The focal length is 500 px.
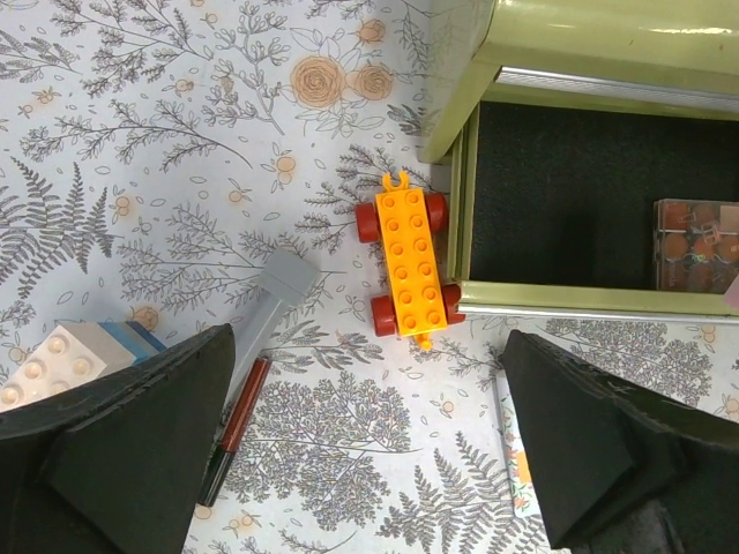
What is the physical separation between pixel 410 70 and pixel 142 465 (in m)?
0.339

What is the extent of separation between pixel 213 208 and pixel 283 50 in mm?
127

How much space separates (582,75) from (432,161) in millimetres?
143

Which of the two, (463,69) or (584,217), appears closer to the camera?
(463,69)

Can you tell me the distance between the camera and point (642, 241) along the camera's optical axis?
34.4cm

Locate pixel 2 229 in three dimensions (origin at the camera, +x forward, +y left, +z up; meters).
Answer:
(0.342, 0.253, 0.033)

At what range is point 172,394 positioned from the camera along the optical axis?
0.106 m

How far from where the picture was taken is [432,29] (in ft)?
1.184

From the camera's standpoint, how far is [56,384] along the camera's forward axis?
9.50 inches

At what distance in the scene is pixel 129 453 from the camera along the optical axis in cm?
8.8

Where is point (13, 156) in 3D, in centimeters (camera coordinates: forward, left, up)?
(34.6, 24.9, 8.4)

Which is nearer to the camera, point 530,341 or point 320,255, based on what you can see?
point 530,341

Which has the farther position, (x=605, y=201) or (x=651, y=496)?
(x=605, y=201)

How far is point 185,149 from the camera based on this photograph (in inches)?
13.88

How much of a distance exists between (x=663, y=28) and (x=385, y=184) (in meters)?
0.182

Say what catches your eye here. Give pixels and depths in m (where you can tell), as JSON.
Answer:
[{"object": "pencil", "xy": [234, 427], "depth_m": 0.328}, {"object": "bench", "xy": [171, 139], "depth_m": 0.353}, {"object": "orange toy car", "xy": [411, 263], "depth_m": 0.325}, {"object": "clear box", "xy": [704, 242]}]

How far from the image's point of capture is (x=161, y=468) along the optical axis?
3.99 inches

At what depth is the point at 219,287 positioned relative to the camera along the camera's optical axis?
1.134ft
